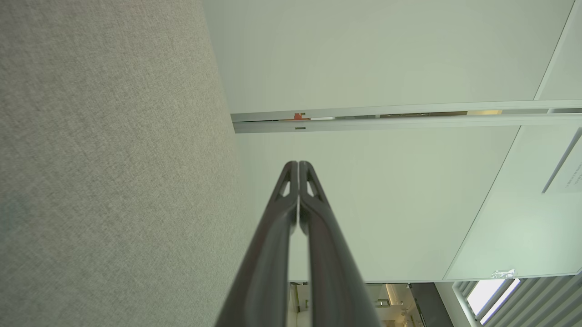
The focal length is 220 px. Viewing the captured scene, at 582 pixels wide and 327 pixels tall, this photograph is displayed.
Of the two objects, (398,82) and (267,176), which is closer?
(398,82)

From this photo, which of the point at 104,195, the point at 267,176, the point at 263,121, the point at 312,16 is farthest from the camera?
the point at 267,176

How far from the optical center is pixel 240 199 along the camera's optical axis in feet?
1.451

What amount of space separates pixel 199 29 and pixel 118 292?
314 millimetres

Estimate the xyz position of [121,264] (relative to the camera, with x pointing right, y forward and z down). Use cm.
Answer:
(-13.2, 16.7, 8.4)

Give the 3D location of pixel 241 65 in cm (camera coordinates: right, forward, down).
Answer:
(-14.9, 65.8, -27.0)

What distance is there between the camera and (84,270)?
0.457 ft

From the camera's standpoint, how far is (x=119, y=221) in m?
0.166

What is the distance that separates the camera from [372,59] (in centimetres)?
62.6

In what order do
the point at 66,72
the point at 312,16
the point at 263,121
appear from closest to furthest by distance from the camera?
the point at 66,72
the point at 312,16
the point at 263,121

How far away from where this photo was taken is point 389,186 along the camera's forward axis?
0.875 meters

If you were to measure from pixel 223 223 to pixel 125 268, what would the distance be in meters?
0.180

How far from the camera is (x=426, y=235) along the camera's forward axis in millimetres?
1017

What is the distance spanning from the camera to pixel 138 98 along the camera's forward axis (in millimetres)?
187

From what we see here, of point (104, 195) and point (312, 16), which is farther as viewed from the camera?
point (312, 16)

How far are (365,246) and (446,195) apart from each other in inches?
17.13

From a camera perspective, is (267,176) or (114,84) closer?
(114,84)

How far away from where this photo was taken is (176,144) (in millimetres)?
236

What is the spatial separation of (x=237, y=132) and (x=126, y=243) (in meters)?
0.635

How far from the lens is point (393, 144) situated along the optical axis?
0.774 meters

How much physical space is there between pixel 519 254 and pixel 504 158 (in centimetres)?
64.5

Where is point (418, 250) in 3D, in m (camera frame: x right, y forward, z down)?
(0.621, 1.078, 0.464)

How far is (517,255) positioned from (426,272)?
441 millimetres
